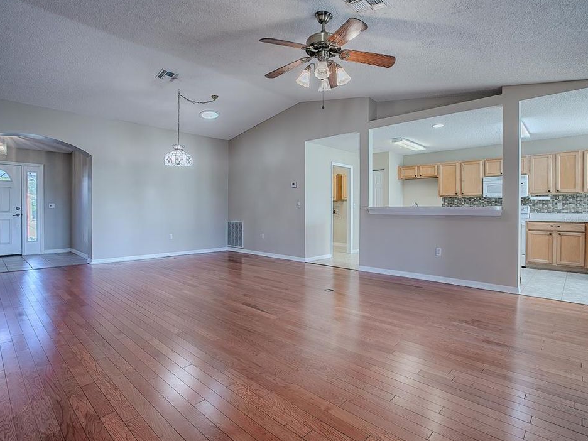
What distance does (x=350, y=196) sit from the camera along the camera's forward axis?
24.6ft

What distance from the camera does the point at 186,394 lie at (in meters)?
1.82

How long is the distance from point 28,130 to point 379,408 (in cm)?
661

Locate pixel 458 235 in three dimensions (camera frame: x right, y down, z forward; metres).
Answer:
(2.32, 0.22, 4.48)

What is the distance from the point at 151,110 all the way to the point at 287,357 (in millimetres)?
5511

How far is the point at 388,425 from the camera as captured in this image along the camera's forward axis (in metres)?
1.56

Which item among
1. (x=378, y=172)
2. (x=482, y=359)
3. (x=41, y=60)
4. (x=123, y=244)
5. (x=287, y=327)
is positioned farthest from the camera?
(x=378, y=172)

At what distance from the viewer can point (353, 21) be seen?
2.33m

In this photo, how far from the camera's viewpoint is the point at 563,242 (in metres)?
5.40

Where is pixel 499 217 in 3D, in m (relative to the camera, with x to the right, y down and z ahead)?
(2.66, -0.04, 4.13)

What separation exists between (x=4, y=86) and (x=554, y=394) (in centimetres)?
711

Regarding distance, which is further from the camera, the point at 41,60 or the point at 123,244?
the point at 123,244

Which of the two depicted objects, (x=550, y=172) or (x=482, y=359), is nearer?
(x=482, y=359)

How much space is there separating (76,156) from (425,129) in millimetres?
7885

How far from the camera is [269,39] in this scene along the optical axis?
2666 mm

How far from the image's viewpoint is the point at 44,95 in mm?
5082

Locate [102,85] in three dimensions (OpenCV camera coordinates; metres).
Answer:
(-2.96, -2.09, 4.91)

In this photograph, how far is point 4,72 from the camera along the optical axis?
4.33 meters

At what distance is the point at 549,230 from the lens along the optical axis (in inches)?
218

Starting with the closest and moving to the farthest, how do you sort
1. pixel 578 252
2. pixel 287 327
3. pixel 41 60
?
pixel 287 327 < pixel 41 60 < pixel 578 252

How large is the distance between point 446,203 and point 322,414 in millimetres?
6816

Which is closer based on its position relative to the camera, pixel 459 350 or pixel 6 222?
pixel 459 350

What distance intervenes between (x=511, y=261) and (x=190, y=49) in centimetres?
489
